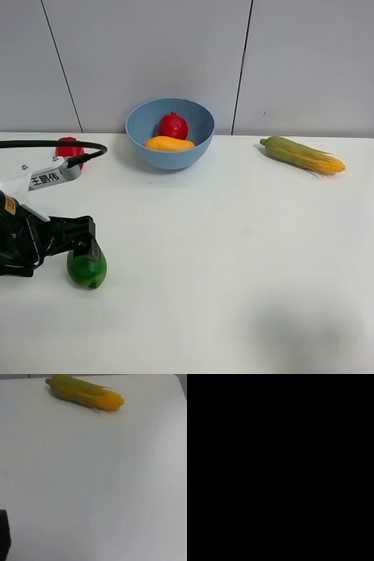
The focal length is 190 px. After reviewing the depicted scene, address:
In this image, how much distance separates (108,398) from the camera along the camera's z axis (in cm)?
44.9

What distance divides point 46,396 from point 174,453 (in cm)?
35.4

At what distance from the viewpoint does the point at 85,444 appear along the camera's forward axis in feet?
1.387

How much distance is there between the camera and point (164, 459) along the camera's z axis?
40.2 cm

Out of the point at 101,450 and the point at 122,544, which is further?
the point at 101,450

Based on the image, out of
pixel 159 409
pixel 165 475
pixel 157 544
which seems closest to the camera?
pixel 157 544

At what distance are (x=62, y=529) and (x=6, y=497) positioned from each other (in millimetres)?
117

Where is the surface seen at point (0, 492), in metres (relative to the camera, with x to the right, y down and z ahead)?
(-0.166, 0.045, 0.362)

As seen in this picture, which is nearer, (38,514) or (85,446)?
(38,514)

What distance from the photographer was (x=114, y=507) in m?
0.346

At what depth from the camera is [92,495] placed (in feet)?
1.176

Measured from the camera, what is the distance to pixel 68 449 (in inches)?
16.38

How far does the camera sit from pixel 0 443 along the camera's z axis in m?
0.425

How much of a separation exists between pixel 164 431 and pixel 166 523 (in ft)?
0.712

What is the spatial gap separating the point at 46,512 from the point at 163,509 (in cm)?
20.4

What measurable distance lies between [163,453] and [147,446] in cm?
3.5

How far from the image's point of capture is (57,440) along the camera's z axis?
0.430m

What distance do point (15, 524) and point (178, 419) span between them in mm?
419

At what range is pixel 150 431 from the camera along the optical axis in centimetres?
44.5

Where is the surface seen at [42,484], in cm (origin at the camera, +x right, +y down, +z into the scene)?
(-9.4, 3.1, 37.1)

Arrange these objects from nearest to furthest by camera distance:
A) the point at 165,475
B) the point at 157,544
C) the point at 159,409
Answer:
the point at 157,544, the point at 165,475, the point at 159,409

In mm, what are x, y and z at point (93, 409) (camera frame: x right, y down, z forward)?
(1, -146, 488)

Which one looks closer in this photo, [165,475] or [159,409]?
[165,475]
